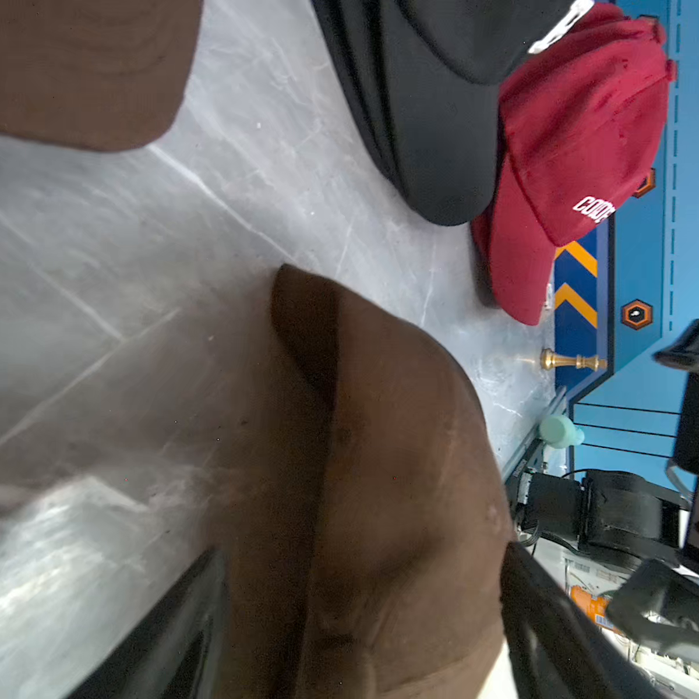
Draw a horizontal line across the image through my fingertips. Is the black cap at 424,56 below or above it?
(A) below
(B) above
(B) above
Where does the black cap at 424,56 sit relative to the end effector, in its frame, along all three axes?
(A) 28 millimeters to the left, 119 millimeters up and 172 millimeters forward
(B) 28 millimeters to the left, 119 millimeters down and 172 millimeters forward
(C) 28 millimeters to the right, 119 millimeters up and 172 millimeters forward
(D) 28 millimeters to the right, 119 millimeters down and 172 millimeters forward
(C) 28 millimeters to the right, 119 millimeters up and 172 millimeters forward
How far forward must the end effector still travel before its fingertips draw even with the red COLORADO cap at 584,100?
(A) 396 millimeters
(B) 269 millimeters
(B) 269 millimeters
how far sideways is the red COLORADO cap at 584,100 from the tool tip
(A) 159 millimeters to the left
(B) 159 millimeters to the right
(B) 159 millimeters to the right
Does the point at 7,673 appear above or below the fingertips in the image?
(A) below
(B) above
(A) below
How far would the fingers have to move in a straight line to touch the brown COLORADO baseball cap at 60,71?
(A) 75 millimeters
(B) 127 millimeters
(B) 127 millimeters
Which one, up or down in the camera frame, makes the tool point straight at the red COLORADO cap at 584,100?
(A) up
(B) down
(A) up
